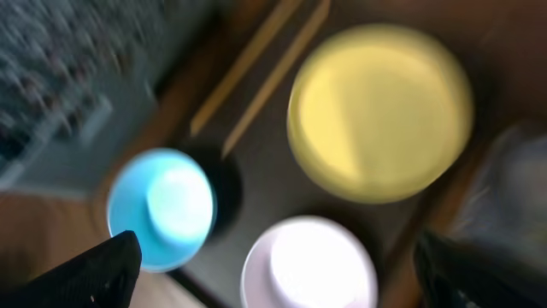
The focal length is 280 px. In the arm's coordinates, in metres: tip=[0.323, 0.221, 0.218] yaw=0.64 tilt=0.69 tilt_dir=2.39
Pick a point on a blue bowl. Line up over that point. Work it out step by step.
Blue bowl: pixel (162, 204)
Where the gripper would land: (299, 234)
Error right in the image ≈ -0.165 m
Error up in the image ≈ 0.031 m
Image right, in the arm's axes = (cos(yaw), sin(yaw)) = (cos(0.64), sin(0.64)) = (0.802, 0.597)
Image up, in the arm's axes = (-sin(yaw), cos(yaw)) = (-0.597, 0.802)
Move = error right × image right + error up × image up = -0.165 × (0.802, 0.597) + 0.031 × (-0.597, 0.802) = (-0.151, -0.074) m
Target = tip + move = (0.323, 0.221) + (-0.151, -0.074) = (0.172, 0.147) m
Length of the move = √((-0.151)² + (-0.074)²) = 0.168 m
Lined up to begin with (within 0.02 m)? 0.168 ≥ 0.02, so no
